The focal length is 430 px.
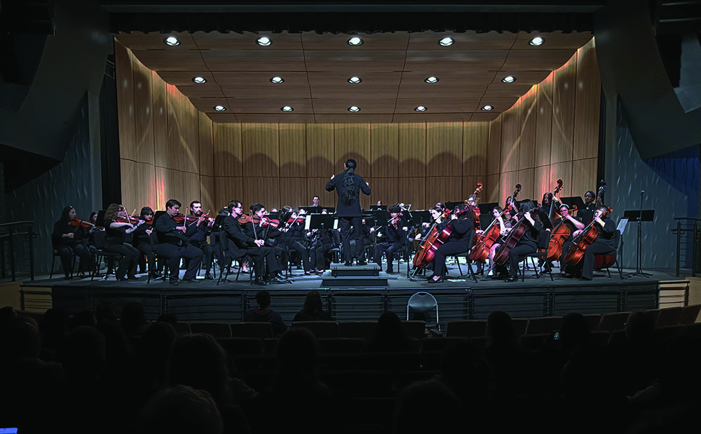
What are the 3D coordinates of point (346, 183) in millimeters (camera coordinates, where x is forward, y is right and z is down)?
(7293, -65, -574)

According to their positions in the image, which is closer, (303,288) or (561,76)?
(303,288)

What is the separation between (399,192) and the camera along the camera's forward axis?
1514 centimetres

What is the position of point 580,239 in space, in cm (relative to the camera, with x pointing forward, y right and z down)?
(689, 367, 35)

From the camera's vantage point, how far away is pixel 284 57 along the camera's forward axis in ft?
30.3

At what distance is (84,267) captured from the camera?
7645mm

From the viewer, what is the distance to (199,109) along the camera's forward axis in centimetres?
1341

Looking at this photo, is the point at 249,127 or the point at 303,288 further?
the point at 249,127

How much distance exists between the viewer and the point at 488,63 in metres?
9.70

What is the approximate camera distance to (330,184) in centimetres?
733

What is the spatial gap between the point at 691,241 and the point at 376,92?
7716 mm

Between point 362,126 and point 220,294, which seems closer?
point 220,294

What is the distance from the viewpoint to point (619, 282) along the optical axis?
6434 millimetres

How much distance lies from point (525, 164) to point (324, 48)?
6.66 meters

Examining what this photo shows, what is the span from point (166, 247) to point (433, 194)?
402 inches

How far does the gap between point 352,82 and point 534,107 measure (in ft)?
16.5

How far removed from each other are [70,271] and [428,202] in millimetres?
10916

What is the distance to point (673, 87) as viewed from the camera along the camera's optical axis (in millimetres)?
6875

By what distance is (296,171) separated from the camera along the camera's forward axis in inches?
589

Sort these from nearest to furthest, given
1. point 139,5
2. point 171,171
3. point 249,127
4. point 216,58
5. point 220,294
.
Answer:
1. point 220,294
2. point 139,5
3. point 216,58
4. point 171,171
5. point 249,127

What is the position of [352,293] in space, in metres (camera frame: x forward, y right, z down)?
(6.22, 0.03, 1.11)

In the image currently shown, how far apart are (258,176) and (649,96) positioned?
11204 mm

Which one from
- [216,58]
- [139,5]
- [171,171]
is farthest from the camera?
[171,171]
